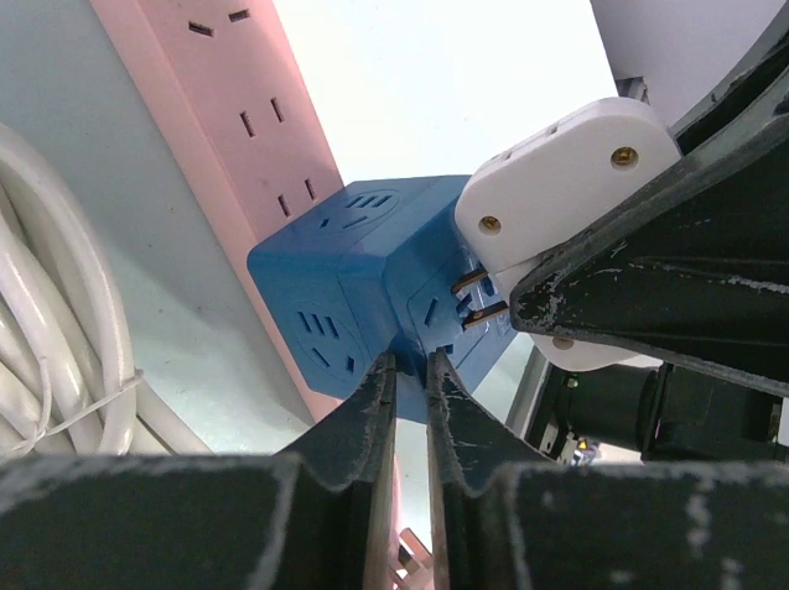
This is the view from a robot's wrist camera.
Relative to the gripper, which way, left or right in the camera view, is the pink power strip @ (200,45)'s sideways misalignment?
left
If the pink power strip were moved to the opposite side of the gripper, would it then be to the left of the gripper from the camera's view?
no
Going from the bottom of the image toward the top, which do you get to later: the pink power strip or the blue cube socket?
the pink power strip
